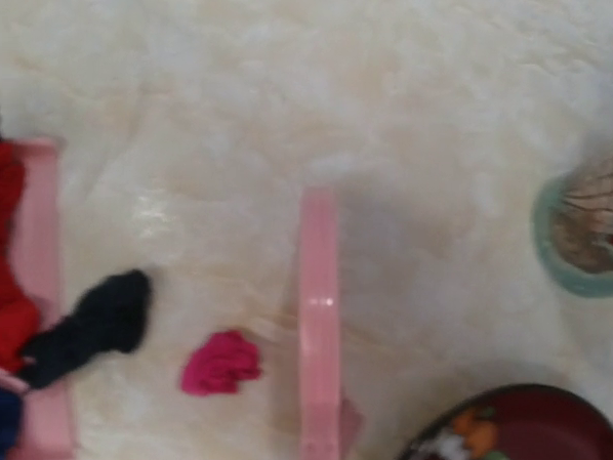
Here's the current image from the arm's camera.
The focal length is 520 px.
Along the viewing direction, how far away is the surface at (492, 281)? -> 0.269 m
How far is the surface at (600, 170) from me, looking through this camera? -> 0.229 m
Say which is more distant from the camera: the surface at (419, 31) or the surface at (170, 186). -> The surface at (419, 31)
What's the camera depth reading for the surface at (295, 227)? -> 0.251 m
